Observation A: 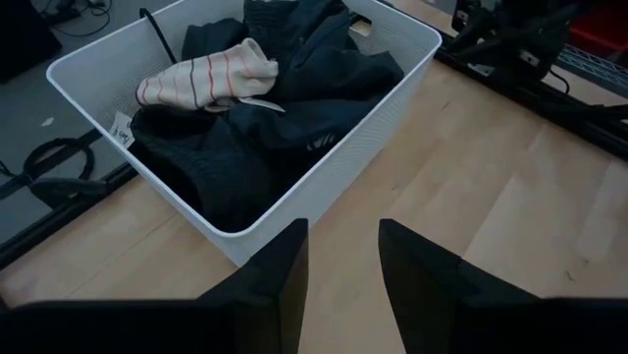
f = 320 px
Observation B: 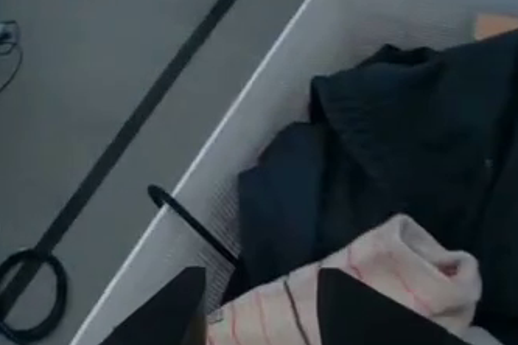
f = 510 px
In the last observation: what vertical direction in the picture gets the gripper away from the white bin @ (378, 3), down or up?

Down.

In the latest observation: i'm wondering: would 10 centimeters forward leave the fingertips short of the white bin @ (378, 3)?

Yes.

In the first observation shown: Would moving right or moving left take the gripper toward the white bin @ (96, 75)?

Left.

